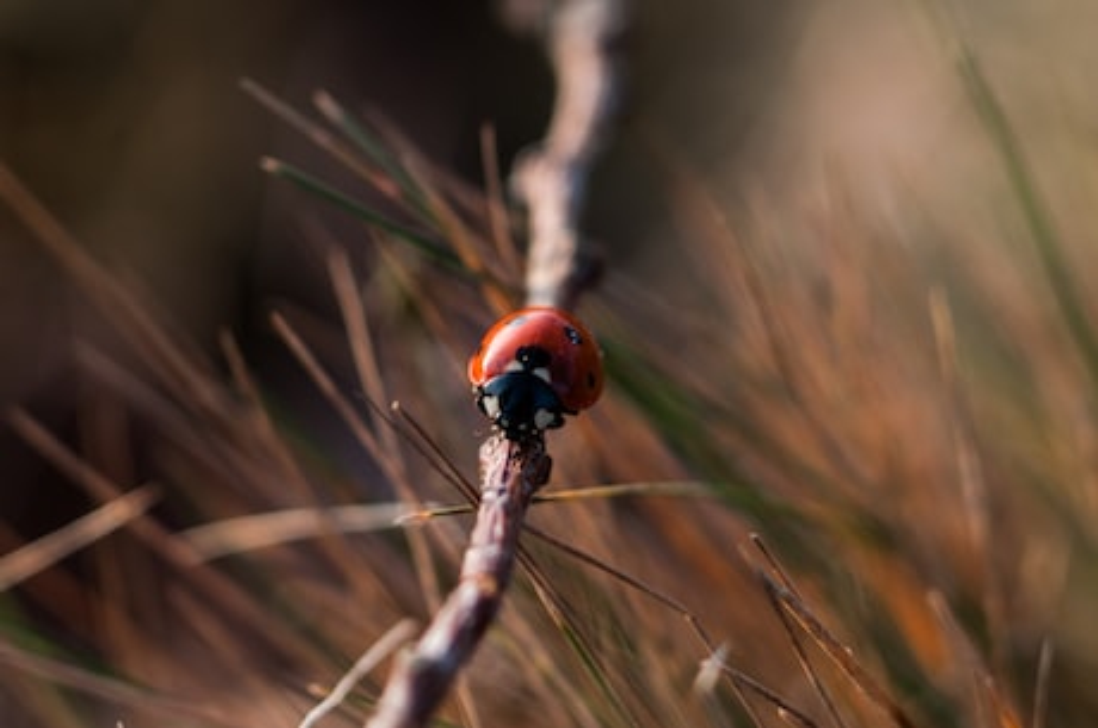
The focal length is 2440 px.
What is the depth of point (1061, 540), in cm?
14.5
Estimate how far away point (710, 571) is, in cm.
13.2
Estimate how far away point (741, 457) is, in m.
0.13
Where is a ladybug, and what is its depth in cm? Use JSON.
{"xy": [535, 371], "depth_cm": 10.3}
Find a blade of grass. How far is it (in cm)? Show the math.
Location: (364, 211)
Edge pixels: (263, 158), (469, 273)
Size in the image = √((469 − 263)² + (273 − 158)²) = 236 px
Real size ≈ 1.1 cm
Depth = focal length × real size ÷ size in the image = 2440 × 1.1 ÷ 236 = 11.4 cm
